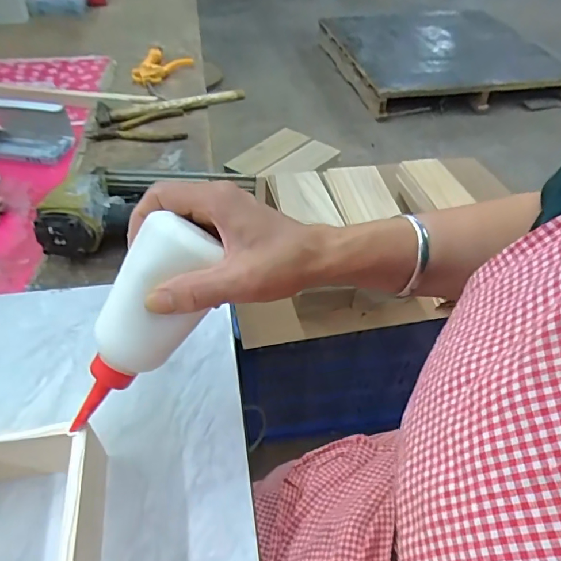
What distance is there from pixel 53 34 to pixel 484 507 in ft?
4.178

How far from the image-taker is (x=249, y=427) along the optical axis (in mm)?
1029

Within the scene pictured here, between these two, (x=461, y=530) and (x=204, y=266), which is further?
(x=204, y=266)

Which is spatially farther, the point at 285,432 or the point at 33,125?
the point at 285,432

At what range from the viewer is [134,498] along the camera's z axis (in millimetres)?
334

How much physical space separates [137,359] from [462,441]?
0.658 ft

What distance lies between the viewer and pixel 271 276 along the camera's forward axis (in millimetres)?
277

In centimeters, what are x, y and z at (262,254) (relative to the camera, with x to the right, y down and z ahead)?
(-1.1, -1.6, 28.0)

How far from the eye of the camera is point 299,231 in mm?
299

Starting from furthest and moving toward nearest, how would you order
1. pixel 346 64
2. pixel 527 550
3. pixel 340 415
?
pixel 346 64 → pixel 340 415 → pixel 527 550

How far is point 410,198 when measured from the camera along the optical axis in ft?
3.203

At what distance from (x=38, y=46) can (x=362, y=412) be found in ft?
3.684

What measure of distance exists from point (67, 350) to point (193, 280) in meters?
0.224

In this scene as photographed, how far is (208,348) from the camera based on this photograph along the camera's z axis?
42.9cm

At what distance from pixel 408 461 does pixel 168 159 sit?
58.6cm

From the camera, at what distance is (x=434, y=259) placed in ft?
1.089

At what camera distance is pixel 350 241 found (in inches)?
12.06

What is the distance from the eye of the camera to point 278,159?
52.17 inches

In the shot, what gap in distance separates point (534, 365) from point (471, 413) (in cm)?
2.9

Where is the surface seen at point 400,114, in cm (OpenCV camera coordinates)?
(56.8, -78.5, 219.7)

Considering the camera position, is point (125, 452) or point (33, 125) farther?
point (33, 125)

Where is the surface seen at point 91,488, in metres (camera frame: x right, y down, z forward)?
(-0.129, 0.141, 0.310)

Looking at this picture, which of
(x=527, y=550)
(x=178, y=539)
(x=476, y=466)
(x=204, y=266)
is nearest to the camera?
(x=527, y=550)
